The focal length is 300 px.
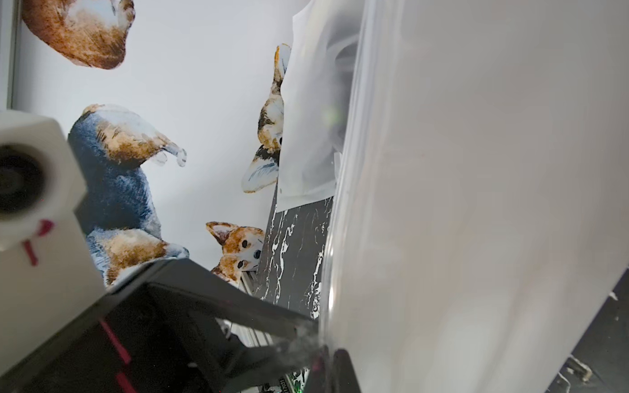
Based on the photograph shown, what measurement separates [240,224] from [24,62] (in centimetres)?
41.1

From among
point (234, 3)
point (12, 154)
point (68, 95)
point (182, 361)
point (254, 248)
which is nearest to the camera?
point (12, 154)

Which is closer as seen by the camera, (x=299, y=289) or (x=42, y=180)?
(x=42, y=180)

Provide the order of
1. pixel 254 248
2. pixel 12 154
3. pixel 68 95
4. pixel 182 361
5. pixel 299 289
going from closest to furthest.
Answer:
pixel 12 154, pixel 182 361, pixel 299 289, pixel 68 95, pixel 254 248

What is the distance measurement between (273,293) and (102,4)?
1.651ft

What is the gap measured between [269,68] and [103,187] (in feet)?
1.18

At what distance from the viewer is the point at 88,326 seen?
0.10m

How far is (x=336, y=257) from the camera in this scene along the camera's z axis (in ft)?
0.34

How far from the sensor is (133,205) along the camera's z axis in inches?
22.86

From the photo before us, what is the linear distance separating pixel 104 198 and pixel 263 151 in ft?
0.96

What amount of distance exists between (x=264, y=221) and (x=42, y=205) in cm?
61.4

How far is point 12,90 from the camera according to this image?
0.46 metres

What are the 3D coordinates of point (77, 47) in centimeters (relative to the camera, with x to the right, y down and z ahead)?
(-35.7, -21.1, 48.1)

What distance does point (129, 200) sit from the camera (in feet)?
1.89

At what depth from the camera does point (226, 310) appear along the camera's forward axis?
11.1 cm

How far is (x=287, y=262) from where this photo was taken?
508 mm

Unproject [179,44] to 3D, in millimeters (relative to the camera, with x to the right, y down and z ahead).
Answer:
(-228, -244, 533)

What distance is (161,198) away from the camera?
0.60 metres

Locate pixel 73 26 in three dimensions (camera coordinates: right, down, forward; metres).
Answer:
(-0.356, -0.237, 0.472)

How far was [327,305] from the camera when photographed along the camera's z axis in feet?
0.31

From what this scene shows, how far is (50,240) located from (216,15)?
21.48 inches

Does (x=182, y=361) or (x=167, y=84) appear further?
(x=167, y=84)

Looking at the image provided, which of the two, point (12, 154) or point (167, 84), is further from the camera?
point (167, 84)
